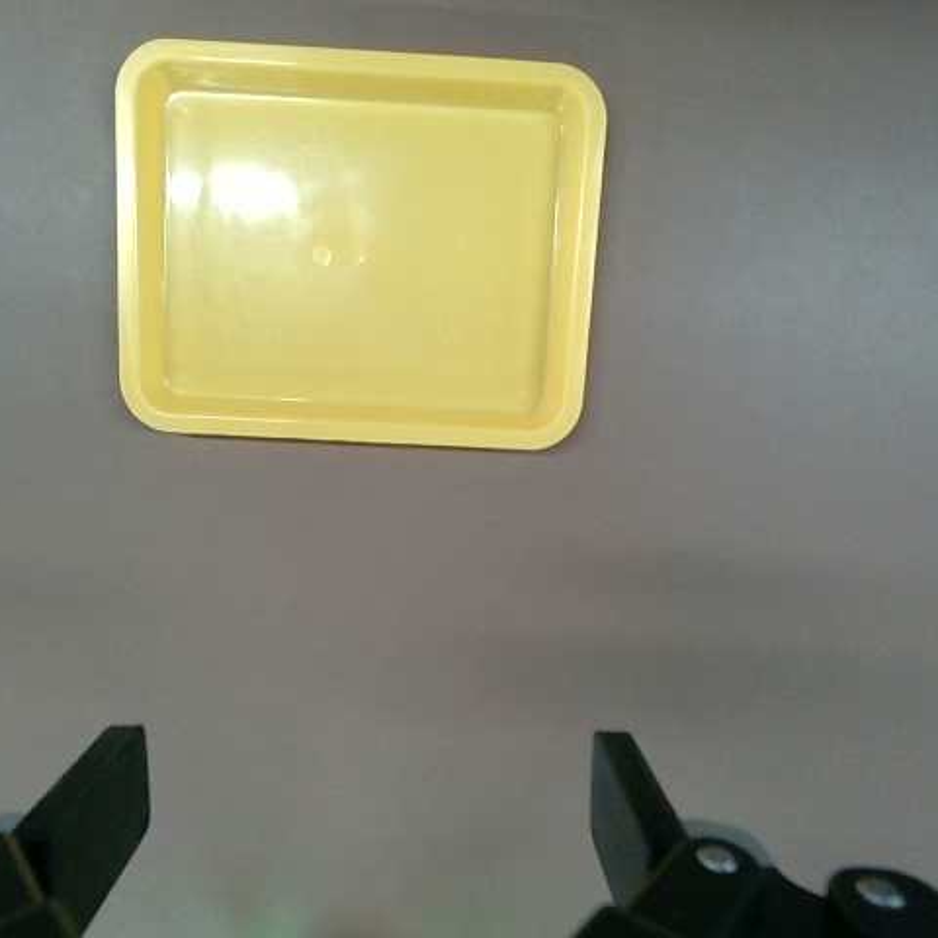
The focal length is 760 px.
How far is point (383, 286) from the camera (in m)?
0.557
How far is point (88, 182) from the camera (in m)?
0.542
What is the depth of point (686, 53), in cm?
53.2
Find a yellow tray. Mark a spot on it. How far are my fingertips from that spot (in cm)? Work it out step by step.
Where the fingertips would meet: at (377, 747), depth ≈ 16.4 cm
Yellow tray: at (360, 247), depth ≈ 55.2 cm
Forward = object depth - fingertip depth = 55.2 - 16.4 = 38.8 cm
Right of the fingertips ≈ -3.8 cm
Down from the fingertips ≈ -22.4 cm
Total distance = √(forward² + right² + down²) = √(38.8² + (-3.8)² + (-22.4)²) = 45.0 cm
